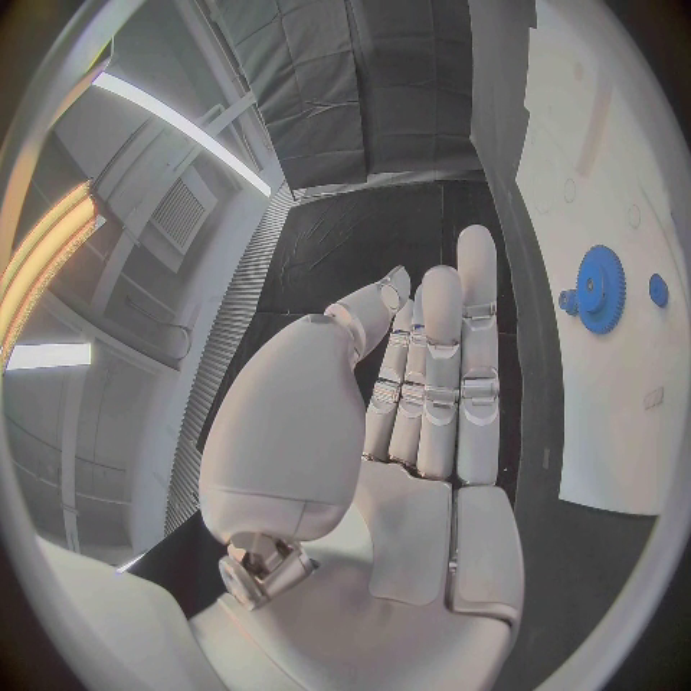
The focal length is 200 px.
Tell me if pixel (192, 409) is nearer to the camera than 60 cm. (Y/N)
N

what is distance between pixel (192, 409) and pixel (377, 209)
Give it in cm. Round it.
around 170 cm

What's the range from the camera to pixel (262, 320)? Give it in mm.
around 1148 mm

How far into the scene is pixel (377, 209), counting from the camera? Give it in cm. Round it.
around 108 cm

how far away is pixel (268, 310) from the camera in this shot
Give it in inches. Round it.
around 45 in

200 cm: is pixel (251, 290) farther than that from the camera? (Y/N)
N

